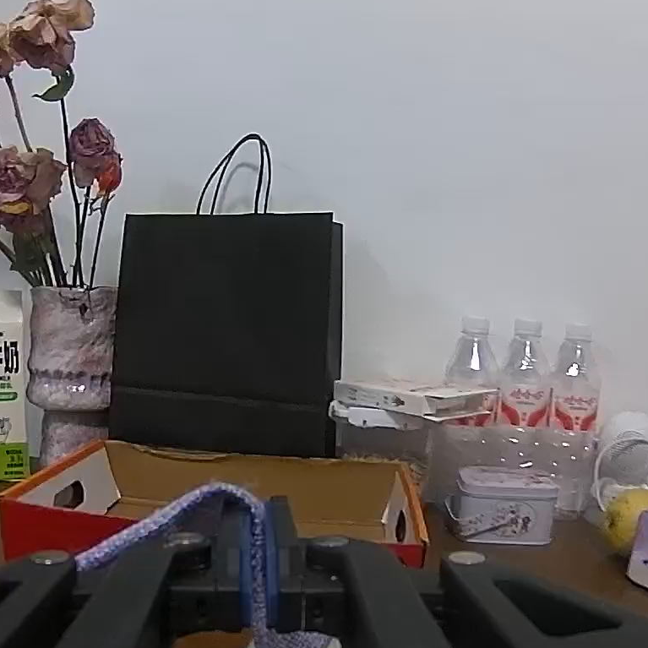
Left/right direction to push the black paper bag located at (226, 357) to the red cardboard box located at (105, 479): left.
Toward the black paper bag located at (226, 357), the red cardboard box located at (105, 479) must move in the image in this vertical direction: up.
